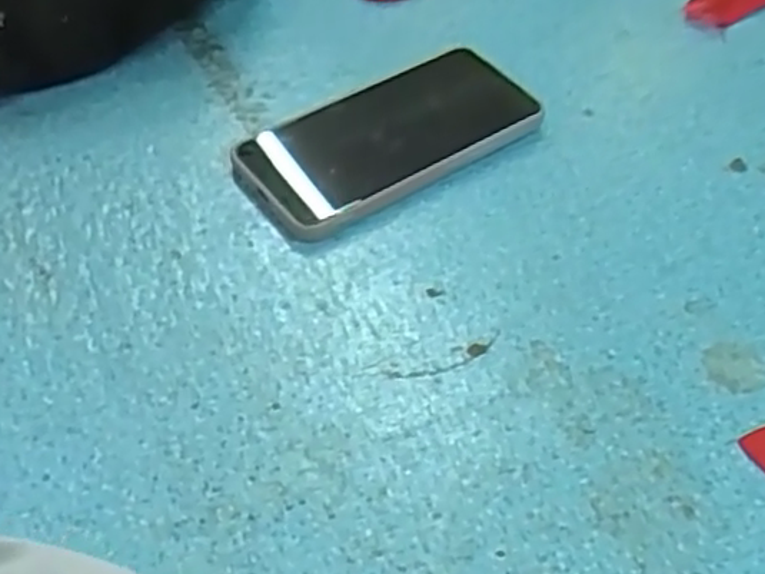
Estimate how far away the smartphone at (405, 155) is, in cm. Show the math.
Edge pixels: (256, 205), (510, 78)
Actual size across the line of sight ≈ 15.6 cm
Size in pixels = √((510 - 256)² + (205 - 78)²) = 284 px
Focal length ≈ 870 px
Distance from the camera = focal length · actual size / size in pixels = 870 · 15.6 / 284 = 47.8 cm
